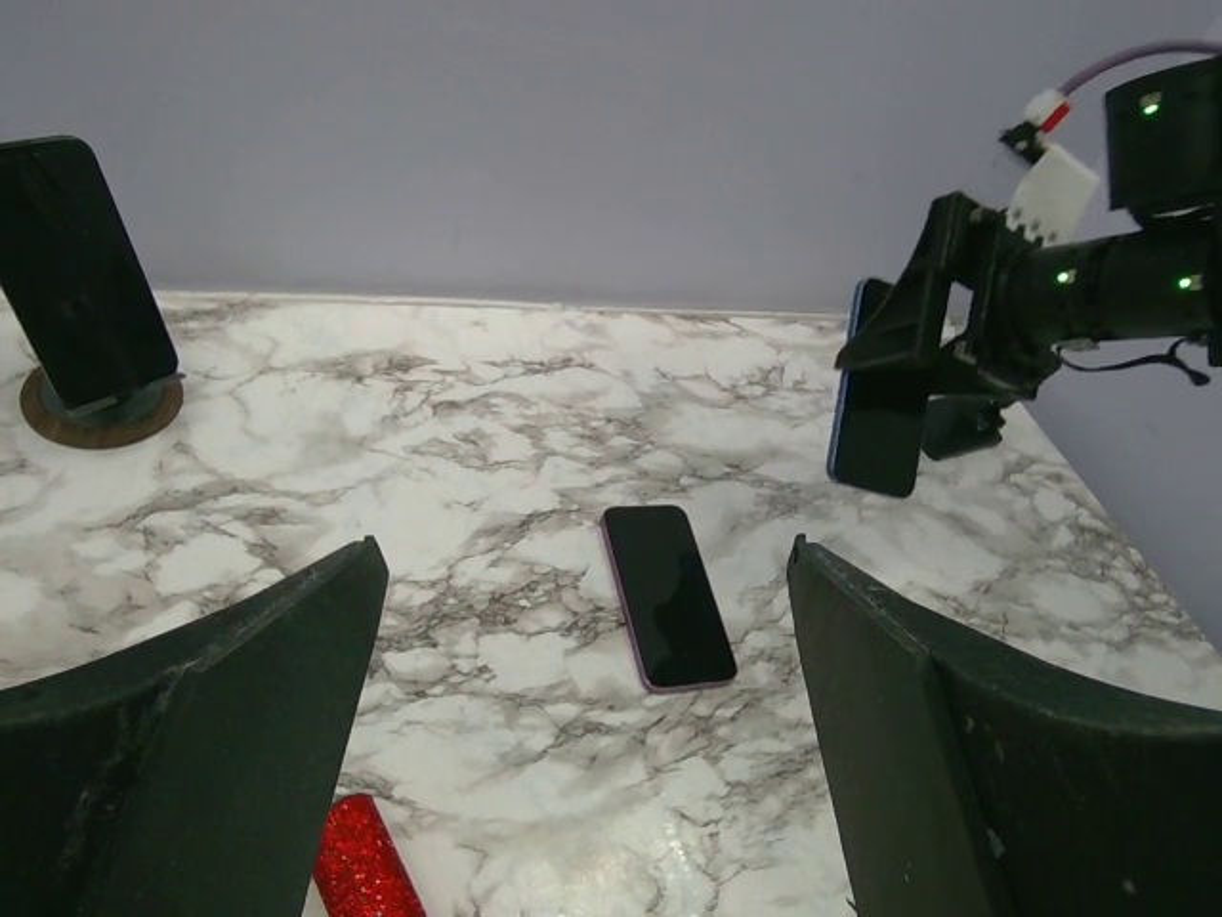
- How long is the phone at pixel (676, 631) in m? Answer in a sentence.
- That's around 0.14 metres.
